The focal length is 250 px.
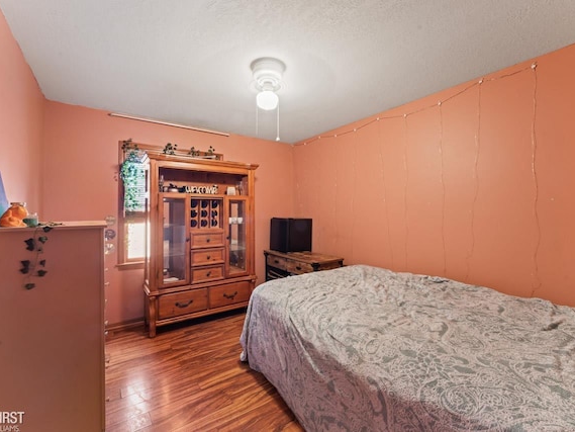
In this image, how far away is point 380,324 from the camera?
139 cm

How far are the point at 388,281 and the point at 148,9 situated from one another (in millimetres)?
2440

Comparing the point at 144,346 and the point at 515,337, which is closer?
the point at 515,337

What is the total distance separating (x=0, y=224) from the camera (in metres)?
1.12

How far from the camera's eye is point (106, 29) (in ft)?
4.90

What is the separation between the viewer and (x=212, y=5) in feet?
4.30

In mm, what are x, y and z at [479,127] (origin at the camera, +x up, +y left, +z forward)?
(703, -1538, 2017)

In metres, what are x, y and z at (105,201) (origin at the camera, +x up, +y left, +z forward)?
(0.15, 1.94, 2.70)

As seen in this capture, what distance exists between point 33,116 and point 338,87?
2.50 meters

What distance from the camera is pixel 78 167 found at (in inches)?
101

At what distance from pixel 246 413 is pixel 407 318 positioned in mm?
1159

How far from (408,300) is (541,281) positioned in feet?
3.05

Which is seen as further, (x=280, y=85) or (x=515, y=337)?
(x=280, y=85)

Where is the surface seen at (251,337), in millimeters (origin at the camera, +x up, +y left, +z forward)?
(-971, 290, 2022)

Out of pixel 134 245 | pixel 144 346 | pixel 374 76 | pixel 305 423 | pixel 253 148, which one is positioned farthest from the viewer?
pixel 253 148

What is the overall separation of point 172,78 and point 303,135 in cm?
191

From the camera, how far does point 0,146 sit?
139 centimetres

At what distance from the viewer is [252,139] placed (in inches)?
143

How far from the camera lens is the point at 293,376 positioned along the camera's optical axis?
1.51 meters

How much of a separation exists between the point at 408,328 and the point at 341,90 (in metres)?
1.94

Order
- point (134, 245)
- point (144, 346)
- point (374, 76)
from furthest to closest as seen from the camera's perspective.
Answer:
point (134, 245), point (144, 346), point (374, 76)

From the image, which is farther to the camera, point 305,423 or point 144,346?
point 144,346

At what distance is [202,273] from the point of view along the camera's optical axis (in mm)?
2811
